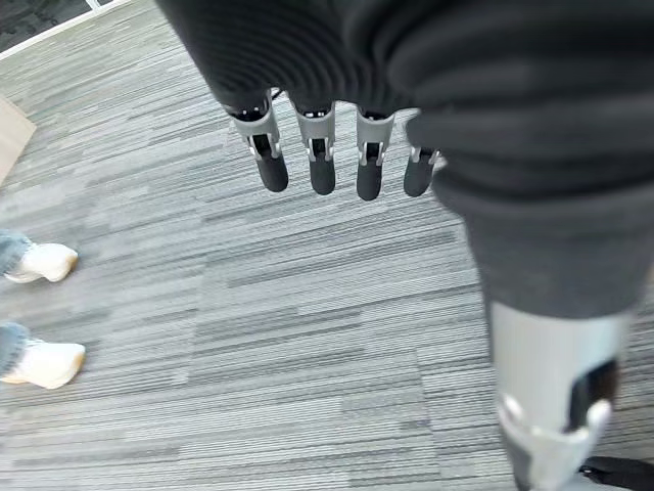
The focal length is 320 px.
Okay, the surface at <86, 163> versus the surface at <462, 446>: which one's closer to the camera?
the surface at <462, 446>
Please verify whether the lens is less than 50 centimeters from the surface at <36, 395>.
no
Next: the surface at <283, 439> or the surface at <32, 352>, which is closer to the camera?
the surface at <283, 439>
how far away is the surface at <355, 282> from the camera in this shot
57 centimeters
How far apart are the surface at <86, 163> and the surface at <231, 208> in real space, point to point?
58 centimeters
If I'm looking through this camera, how far away is the surface at <231, 208>?
74 centimeters
Estimate the distance that separates the surface at <32, 352> and the surface at <355, 282>.
62 centimeters
